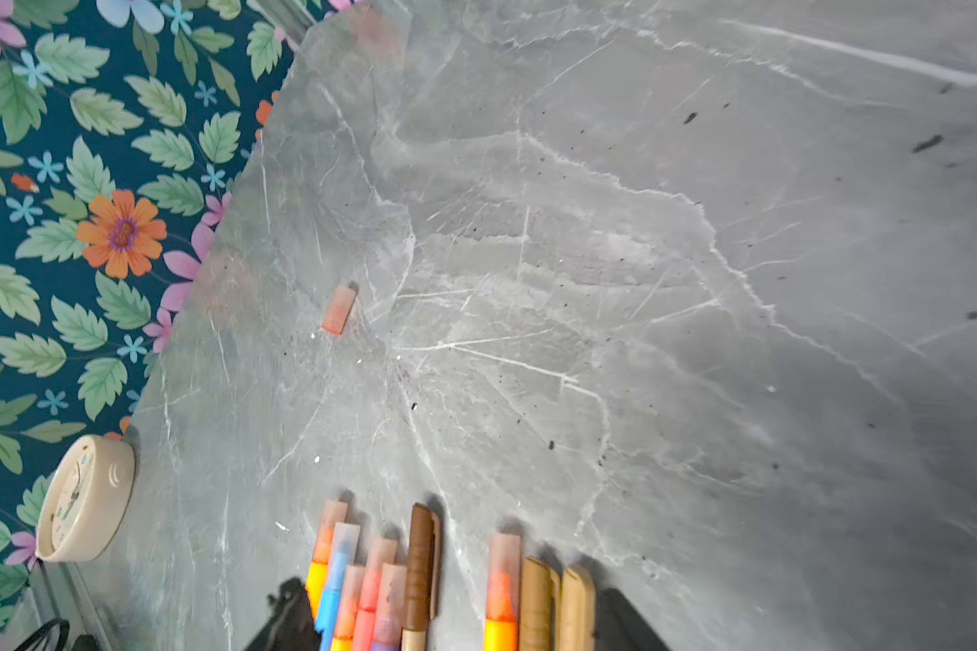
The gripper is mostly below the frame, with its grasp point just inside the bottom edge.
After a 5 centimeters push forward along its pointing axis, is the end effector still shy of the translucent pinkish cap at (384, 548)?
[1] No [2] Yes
[2] Yes
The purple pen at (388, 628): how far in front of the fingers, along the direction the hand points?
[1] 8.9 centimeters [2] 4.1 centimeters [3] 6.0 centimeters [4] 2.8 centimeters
[1] 8.9 centimeters
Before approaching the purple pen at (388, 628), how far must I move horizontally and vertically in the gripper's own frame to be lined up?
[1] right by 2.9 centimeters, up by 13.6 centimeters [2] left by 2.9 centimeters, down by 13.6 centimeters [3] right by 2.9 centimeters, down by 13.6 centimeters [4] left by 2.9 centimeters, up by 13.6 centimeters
[2] left by 2.9 centimeters, down by 13.6 centimeters
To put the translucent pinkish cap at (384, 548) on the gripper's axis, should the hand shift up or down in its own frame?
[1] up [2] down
[2] down
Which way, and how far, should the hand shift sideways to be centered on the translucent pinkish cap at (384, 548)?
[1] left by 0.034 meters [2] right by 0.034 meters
[1] left by 0.034 meters
